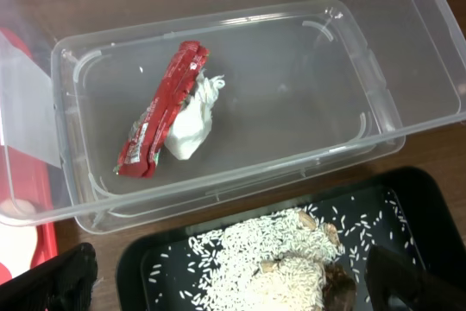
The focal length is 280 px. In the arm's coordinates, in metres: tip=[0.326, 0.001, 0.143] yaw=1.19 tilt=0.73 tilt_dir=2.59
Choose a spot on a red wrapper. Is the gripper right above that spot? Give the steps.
Red wrapper: pixel (141, 147)
Where the gripper would land: (204, 246)
Gap right in the image ≈ -0.052 m
Gap up in the image ≈ 0.072 m
Image right, in the arm's axes = (cos(yaw), sin(yaw)) = (cos(1.19), sin(1.19)) = (0.372, 0.928)
Image up, in the arm's axes = (-sin(yaw), cos(yaw)) = (-0.928, 0.372)
Move = gap right · image right + gap up · image up = -0.052 · (0.372, 0.928) + 0.072 · (-0.928, 0.372) = (-0.086, -0.021) m
New position = tip + move = (0.326, 0.001) + (-0.086, -0.021) = (0.240, -0.020) m
Distance to move = √((-0.086)² + (-0.021)²) = 0.089 m
Lined up (within 0.02 m)? 0.089 ≥ 0.02, so no
